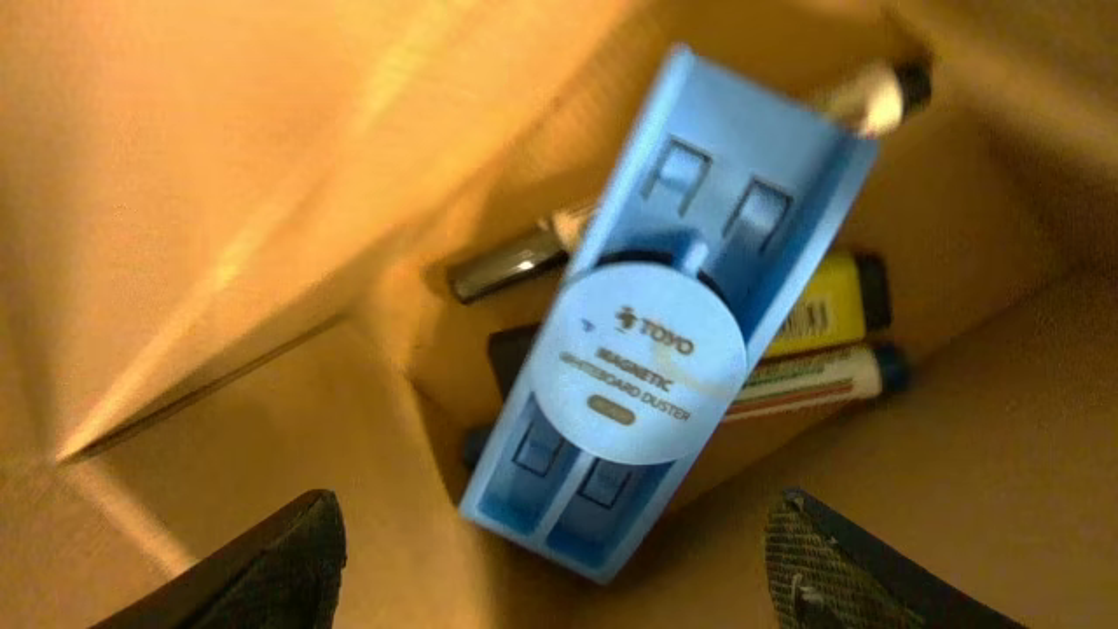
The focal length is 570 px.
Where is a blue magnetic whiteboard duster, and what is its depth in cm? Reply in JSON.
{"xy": [739, 173], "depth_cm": 13.6}
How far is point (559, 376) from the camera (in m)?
0.146
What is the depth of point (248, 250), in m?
0.090
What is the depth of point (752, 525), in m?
0.166
